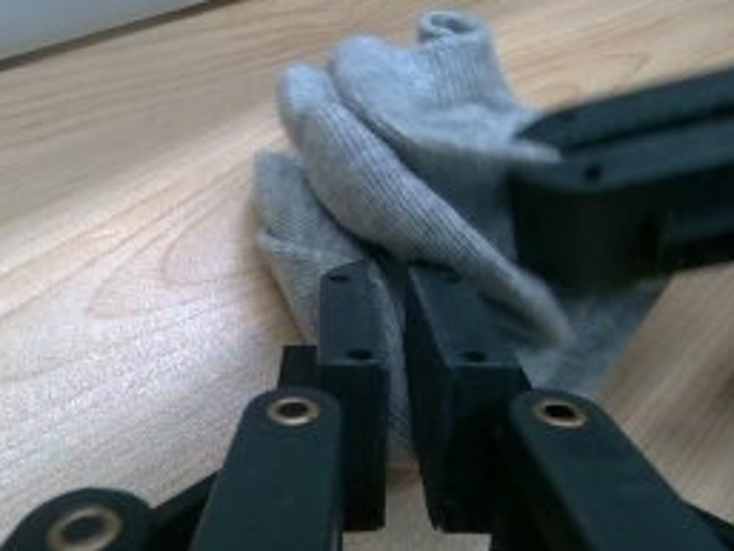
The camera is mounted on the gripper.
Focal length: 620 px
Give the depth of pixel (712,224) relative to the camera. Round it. 0.09 metres
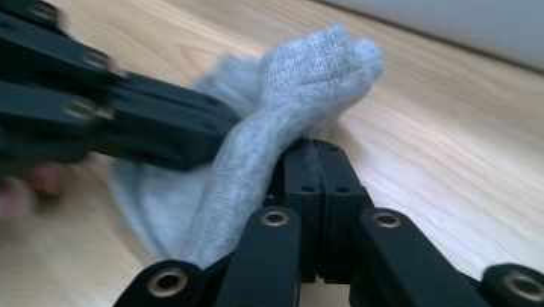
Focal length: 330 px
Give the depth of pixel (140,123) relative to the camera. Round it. 0.10 metres
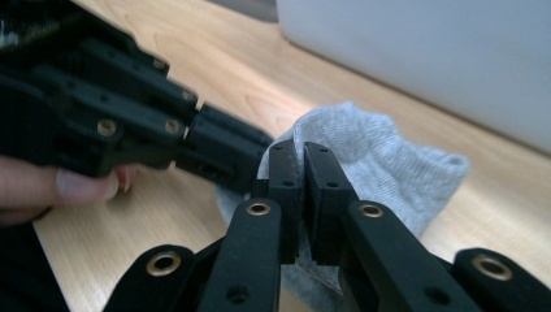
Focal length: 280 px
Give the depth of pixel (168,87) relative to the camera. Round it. 0.12 metres
